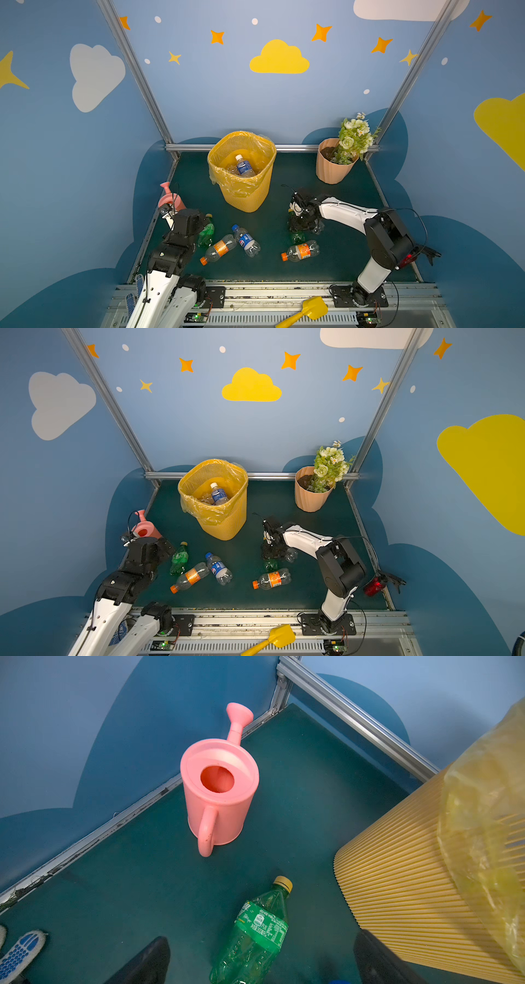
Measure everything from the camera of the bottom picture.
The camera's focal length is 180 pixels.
Moving straight along its axis, the tool tip reaches the level of the pink watering can at (218, 798) after 137 mm.
I need to move sideways to line up with the pink watering can at (218, 798), and the move is 41 mm left.
